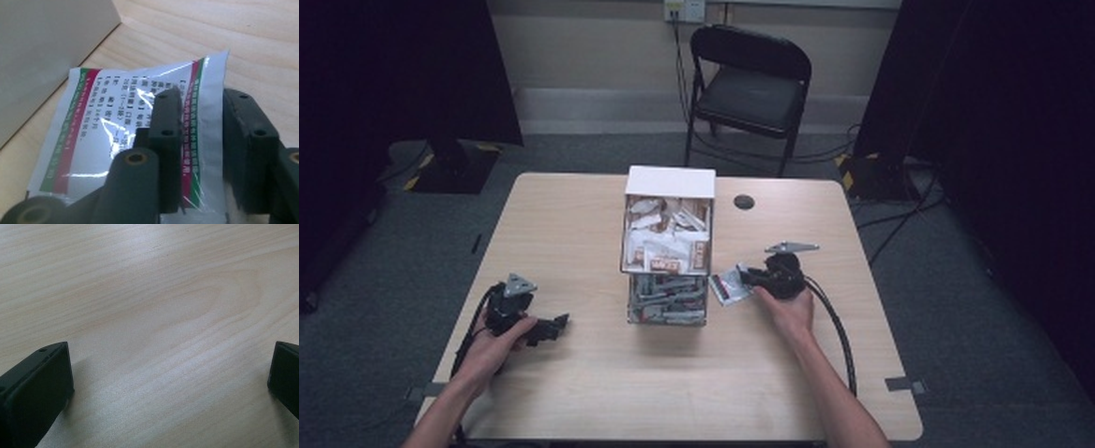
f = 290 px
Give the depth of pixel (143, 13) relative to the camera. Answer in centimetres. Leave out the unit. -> 16.2
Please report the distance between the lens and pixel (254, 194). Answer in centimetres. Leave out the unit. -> 7.4
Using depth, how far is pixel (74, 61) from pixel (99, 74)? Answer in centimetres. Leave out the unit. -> 1.8
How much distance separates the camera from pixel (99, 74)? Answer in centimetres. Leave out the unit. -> 14.1
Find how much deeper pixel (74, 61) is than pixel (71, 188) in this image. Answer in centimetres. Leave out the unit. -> 5.1
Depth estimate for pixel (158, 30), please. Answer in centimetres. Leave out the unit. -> 15.2
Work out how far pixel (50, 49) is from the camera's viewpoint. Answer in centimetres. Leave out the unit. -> 13.6
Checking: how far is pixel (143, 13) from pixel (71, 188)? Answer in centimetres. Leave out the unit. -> 10.5
